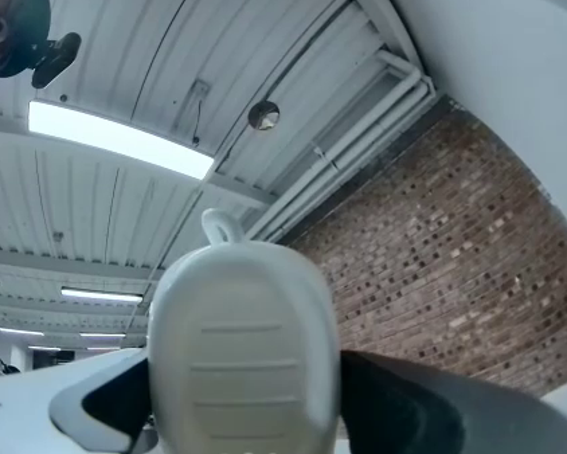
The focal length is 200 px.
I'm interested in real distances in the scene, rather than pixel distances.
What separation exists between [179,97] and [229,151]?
581mm

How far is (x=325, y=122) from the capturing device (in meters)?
1.72

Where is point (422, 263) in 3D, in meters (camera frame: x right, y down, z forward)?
(0.985, 0.233, 1.316)

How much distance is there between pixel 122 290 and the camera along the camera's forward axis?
265.5cm

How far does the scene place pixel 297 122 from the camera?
163.1 cm

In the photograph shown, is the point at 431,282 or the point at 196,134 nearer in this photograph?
the point at 431,282

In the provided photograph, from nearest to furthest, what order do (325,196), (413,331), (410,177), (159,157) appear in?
1. (159,157)
2. (413,331)
3. (410,177)
4. (325,196)

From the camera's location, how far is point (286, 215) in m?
1.93

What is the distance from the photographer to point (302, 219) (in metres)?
2.15

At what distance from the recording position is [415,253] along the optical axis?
136.6 centimetres

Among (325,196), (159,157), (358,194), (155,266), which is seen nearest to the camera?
(159,157)

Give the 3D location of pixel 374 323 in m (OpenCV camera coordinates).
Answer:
(0.717, 0.711, 1.424)

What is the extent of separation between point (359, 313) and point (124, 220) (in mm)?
2381

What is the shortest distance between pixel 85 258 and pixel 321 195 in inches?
114.78

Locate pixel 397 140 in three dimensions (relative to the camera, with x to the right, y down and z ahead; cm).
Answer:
(97.4, -74.2, 162.9)

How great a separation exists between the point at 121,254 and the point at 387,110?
312.1 cm

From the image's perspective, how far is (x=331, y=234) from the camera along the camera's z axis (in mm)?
1882

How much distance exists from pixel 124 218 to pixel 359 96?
2.46 m

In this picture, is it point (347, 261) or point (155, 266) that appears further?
point (155, 266)

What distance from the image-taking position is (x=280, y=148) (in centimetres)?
177.9

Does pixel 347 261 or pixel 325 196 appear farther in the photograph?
pixel 325 196

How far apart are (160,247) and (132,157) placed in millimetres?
1554

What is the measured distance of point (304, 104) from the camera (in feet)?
4.97
